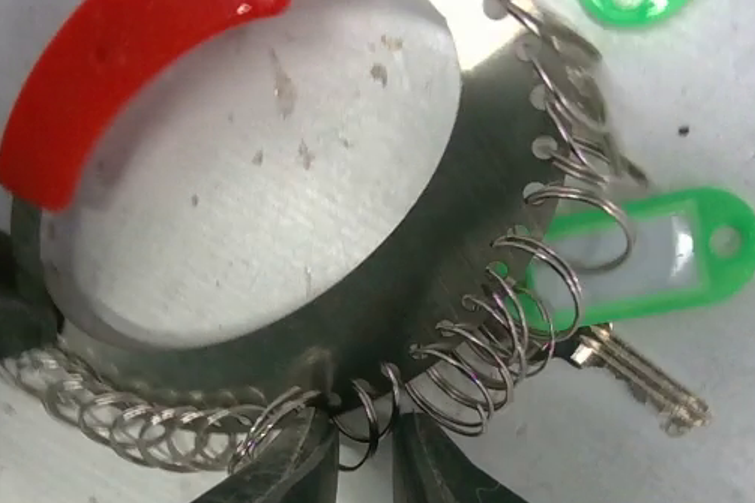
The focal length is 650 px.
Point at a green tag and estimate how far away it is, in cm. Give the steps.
Location: (692, 263)
Endpoints: (633, 203), (654, 314)
Span in pixels = sqrt((654 - 633)**2 + (314 - 203)**2) = 113 px
Actual span ~ 2.2 cm
Distance = focal length * actual span / span in pixels = 650 * 2.2 / 113 = 12.7 cm
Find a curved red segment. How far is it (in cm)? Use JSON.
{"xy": [135, 26], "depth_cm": 12.8}
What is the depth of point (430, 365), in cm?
14.5
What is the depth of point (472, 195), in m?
0.13
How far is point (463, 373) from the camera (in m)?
0.14
